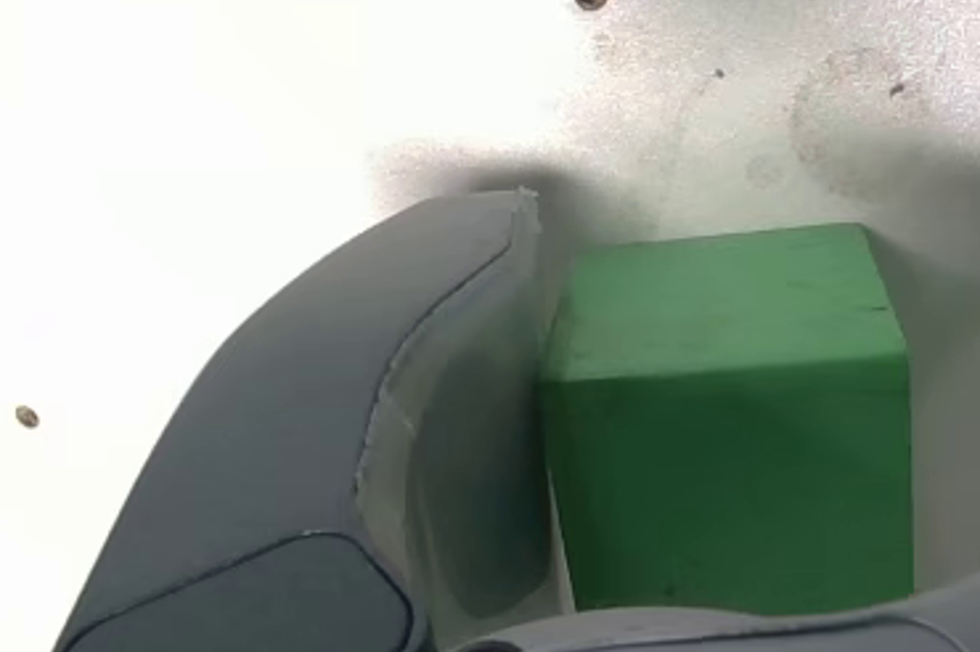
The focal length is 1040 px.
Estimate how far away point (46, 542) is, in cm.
19.3
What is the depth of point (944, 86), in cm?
13.4
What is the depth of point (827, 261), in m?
0.133
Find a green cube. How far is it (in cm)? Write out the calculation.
Pixel: (732, 417)
Endpoints: (547, 428), (909, 417)
Apparent size = sqrt((909 - 547)^2 + (428 - 417)^2) = 362 px
Real size ≈ 3.9 cm
Distance from the camera = focal length * real size / apparent size = 1040 * 3.9 / 362 = 11.2 cm
